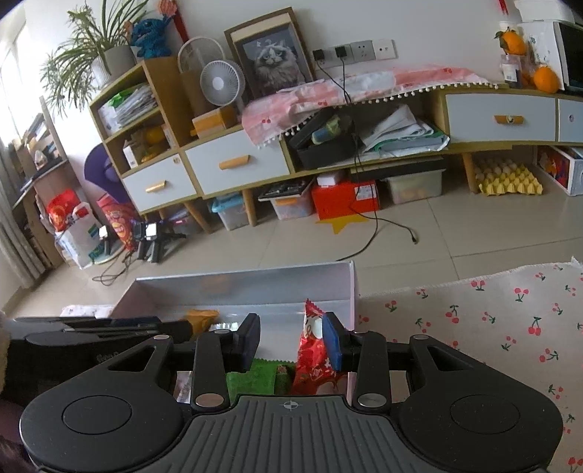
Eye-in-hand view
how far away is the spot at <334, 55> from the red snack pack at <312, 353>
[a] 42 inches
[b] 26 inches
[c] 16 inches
a

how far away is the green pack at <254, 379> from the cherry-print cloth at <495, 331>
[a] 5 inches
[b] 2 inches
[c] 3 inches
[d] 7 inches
d

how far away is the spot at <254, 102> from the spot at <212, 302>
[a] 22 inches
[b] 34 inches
b

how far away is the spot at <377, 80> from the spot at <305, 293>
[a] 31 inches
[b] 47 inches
a

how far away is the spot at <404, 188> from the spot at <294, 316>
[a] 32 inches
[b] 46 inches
a

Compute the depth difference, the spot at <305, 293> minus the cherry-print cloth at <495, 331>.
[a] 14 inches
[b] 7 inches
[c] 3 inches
c

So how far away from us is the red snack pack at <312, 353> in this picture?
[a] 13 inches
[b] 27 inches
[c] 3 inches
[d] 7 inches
d

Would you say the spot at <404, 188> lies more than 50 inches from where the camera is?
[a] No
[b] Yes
a

